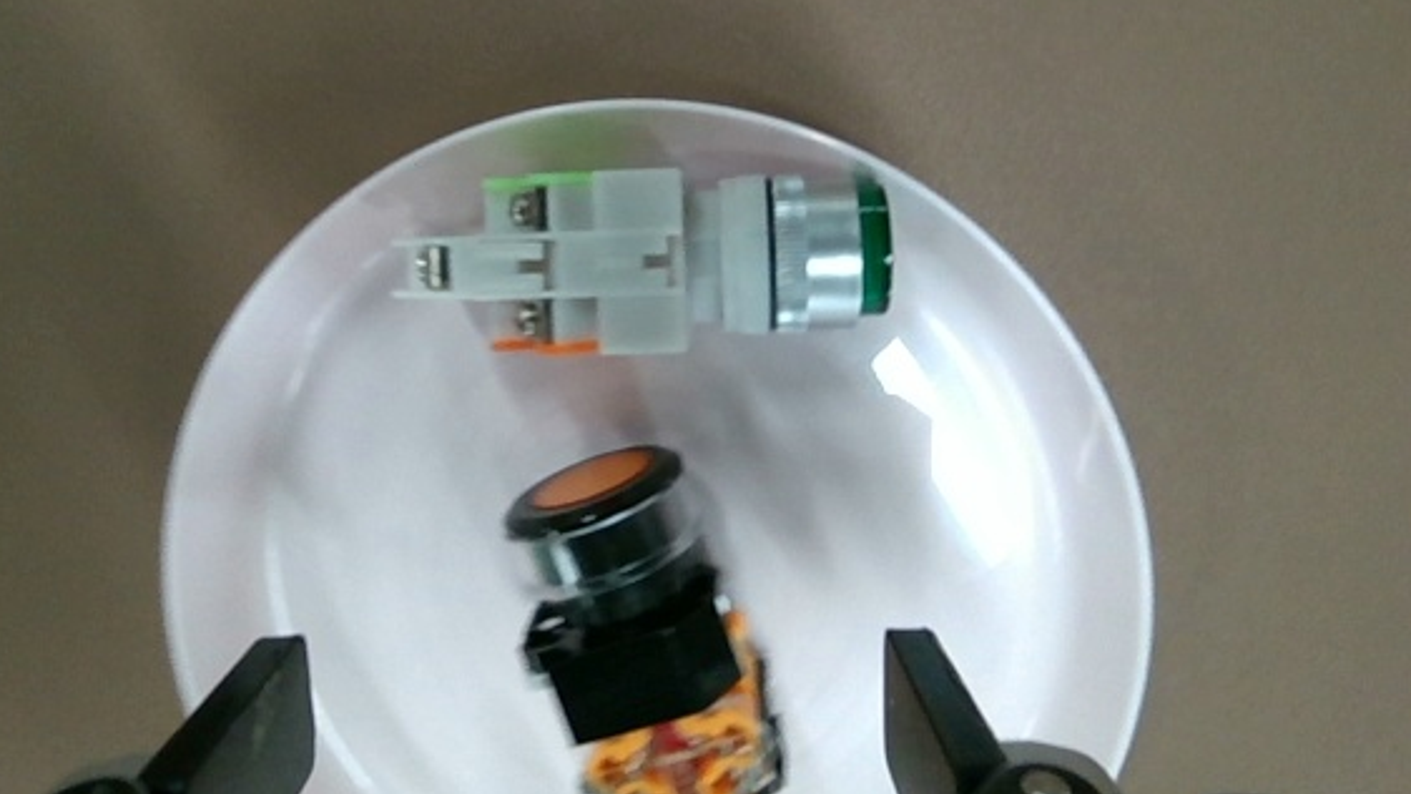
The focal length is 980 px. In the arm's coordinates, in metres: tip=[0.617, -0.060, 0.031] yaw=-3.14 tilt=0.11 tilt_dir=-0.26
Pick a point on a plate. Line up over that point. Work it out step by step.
Plate: pixel (920, 466)
Spot straight below the gripper: (602, 635)
Gap right in the picture ≈ 0.058 m
Gap up in the picture ≈ 0.024 m
Picture right, in the arm's axes = (cos(yaw), sin(yaw)) = (cos(-3.14), sin(-3.14)) = (-1.000, -0.002)
Picture up, in the arm's axes = (-sin(yaw), cos(yaw)) = (0.002, -1.000)
Move = gap right * picture right + gap up * picture up = 0.058 * (-1.000, -0.002) + 0.024 * (0.002, -1.000) = (-0.058, -0.024) m
Target = tip + move = (0.617, -0.060) + (-0.058, -0.024) = (0.559, -0.084) m
Length of the move = sqrt((-0.058)^2 + (-0.024)^2) = 0.063 m
Lined up before moving (within 0.02 m)? 0.063 >= 0.02, so no
